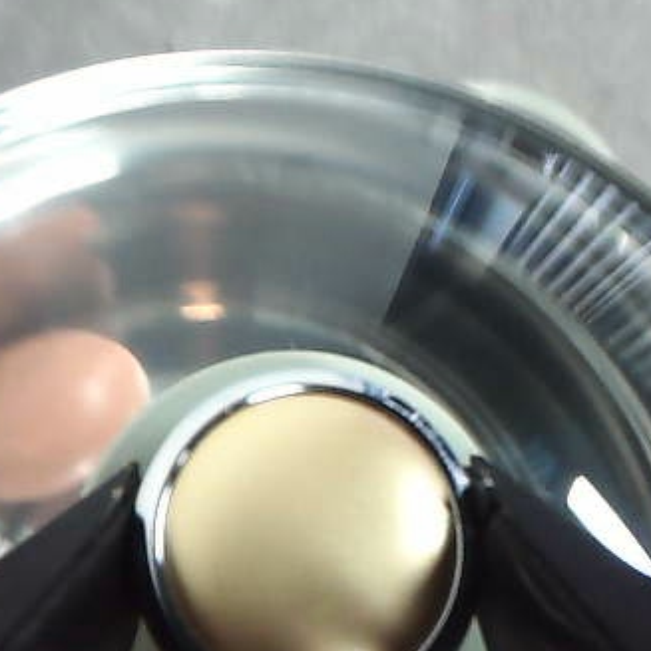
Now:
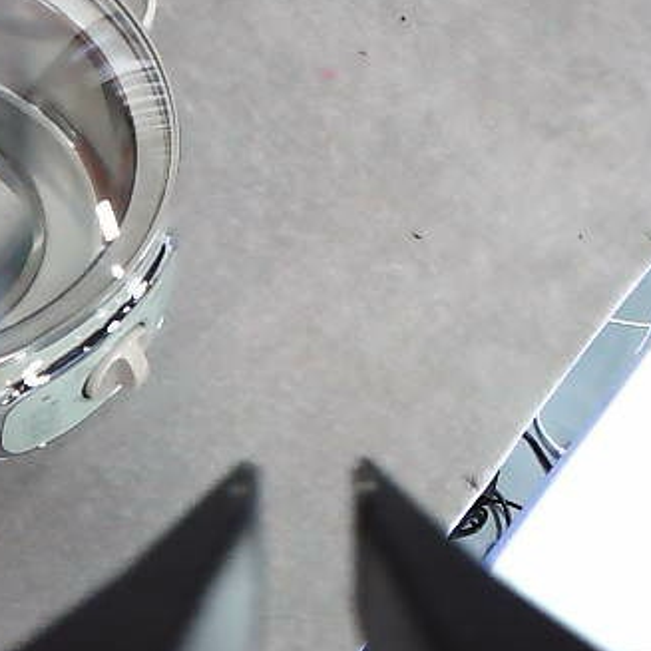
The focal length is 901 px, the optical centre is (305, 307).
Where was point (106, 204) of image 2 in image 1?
hidden
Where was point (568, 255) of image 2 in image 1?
out of view
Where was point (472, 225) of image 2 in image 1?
out of view
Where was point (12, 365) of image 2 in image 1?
out of view
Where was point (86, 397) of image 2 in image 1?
out of view
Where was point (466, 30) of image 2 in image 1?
out of view
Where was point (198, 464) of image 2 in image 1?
out of view
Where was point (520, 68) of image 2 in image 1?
out of view
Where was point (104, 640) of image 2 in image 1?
on the gripper
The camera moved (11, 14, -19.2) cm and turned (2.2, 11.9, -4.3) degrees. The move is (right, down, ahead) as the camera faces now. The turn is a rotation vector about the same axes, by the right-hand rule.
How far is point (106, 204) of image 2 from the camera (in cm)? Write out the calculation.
Match in image 1: hidden, so can't triangulate
Depth by eye ≈ 44.0 cm
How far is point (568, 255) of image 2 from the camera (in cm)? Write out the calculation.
Match in image 1: out of view, so can't triangulate
Depth by eye ≈ 60.8 cm
